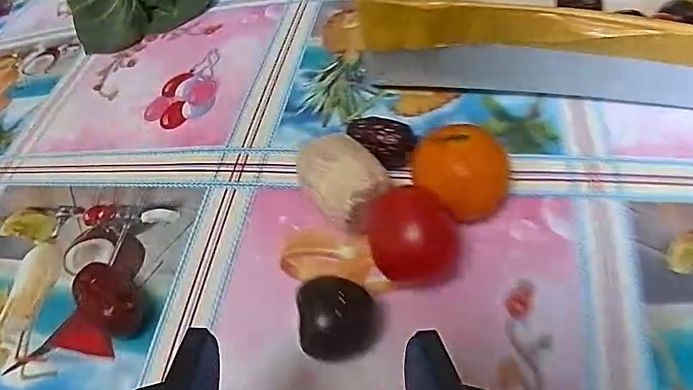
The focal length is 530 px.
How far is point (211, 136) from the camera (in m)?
0.238
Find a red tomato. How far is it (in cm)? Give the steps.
Position in the image: (409, 235)
Opposite edges: (410, 185), (415, 286)
Apparent size = √((415 − 410)² + (286 − 185)²) = 101 px
True size ≈ 3.1 cm
Depth = focal length × true size ÷ apparent size = 530 × 3.1 ÷ 101 = 16.3 cm
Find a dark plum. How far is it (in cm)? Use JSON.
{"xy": [336, 317], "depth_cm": 15.0}
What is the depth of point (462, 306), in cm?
16.3
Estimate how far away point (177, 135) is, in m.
0.243
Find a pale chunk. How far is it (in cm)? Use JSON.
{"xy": [340, 174], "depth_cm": 17.7}
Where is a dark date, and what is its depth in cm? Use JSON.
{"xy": [382, 140], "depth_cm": 19.5}
